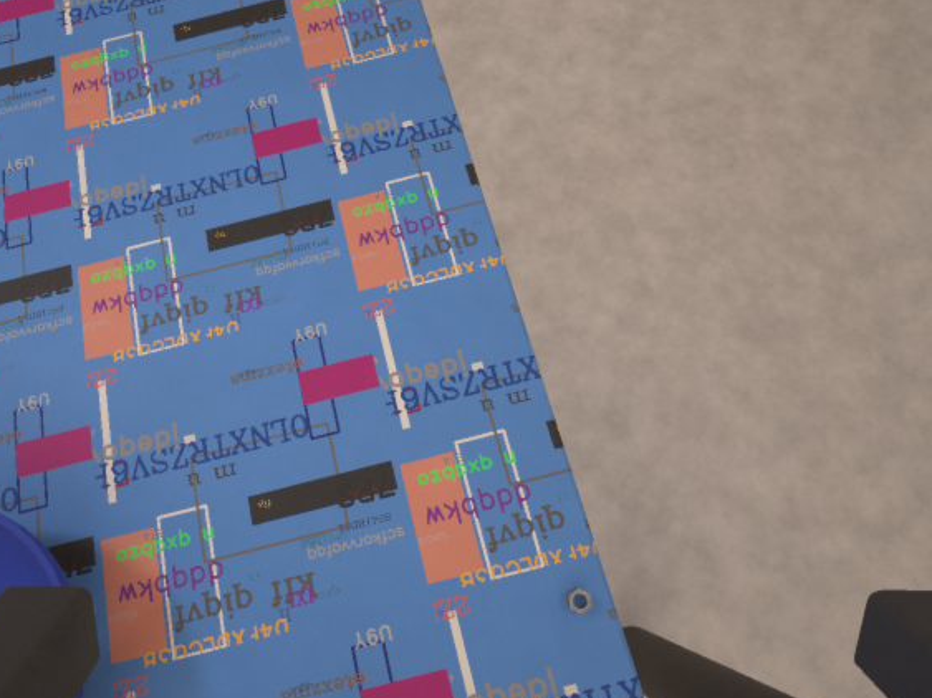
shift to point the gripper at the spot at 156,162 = 0.150 m to the left / 0.054 m up
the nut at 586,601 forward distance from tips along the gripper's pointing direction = 0.184 m
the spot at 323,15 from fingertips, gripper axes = 0.054 m to the left / 0.143 m up / 0.380 m forward
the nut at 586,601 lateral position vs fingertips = 0.075 m to the right
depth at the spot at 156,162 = 0.379 m
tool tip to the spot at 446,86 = 0.357 m
